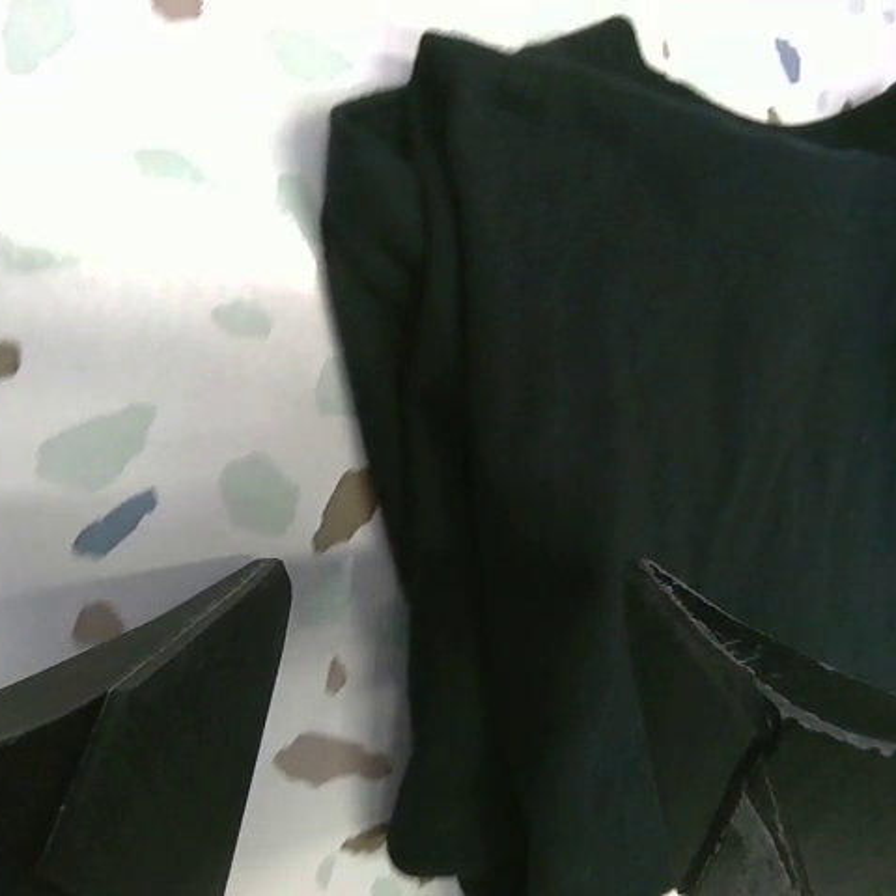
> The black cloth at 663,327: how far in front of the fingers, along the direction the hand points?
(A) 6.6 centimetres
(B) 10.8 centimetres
(A) 6.6 centimetres
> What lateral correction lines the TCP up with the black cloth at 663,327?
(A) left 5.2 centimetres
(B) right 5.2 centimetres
(B) right 5.2 centimetres
